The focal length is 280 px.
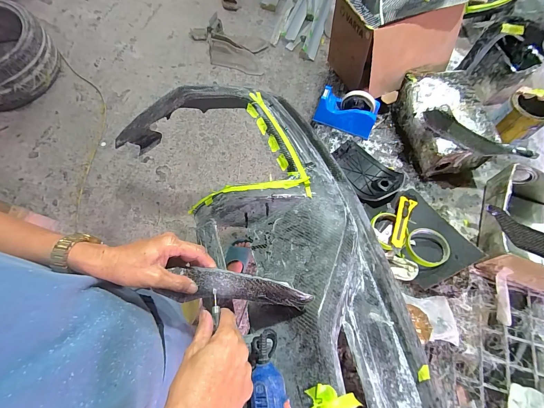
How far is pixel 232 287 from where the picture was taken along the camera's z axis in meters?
0.377

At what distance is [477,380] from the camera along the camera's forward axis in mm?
552

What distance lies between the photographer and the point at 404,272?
0.606 m

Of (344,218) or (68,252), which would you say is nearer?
(68,252)

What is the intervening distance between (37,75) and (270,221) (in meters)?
1.948

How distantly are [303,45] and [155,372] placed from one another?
210.2cm

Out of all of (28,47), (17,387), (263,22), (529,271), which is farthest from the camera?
(263,22)

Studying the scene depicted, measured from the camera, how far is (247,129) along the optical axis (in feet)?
5.520

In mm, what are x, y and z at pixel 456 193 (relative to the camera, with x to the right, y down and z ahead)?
(479, -26, 715)

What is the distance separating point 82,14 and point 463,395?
297.7 cm

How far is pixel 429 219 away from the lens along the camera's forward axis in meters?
0.662

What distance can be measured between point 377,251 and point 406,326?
12.7 cm

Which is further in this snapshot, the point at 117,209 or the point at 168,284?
the point at 117,209

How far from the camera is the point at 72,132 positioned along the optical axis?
164.5 centimetres

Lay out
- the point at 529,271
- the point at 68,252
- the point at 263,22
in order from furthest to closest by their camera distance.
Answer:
the point at 263,22 → the point at 529,271 → the point at 68,252

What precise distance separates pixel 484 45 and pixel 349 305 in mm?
821

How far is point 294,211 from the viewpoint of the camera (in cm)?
52.5

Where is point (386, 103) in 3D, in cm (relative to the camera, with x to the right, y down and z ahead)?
(31.6, -27.7, 75.8)

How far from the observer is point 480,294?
24.57 inches

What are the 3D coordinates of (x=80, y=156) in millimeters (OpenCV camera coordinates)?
(-1099, -271, 1582)

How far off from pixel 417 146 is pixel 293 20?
6.043 ft

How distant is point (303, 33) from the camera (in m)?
1.950
